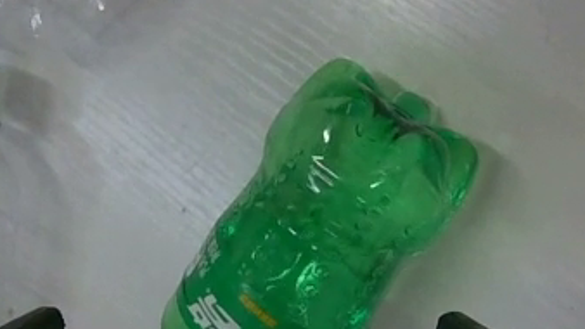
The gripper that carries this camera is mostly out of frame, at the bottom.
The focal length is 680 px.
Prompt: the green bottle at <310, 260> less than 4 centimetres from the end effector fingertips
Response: No.

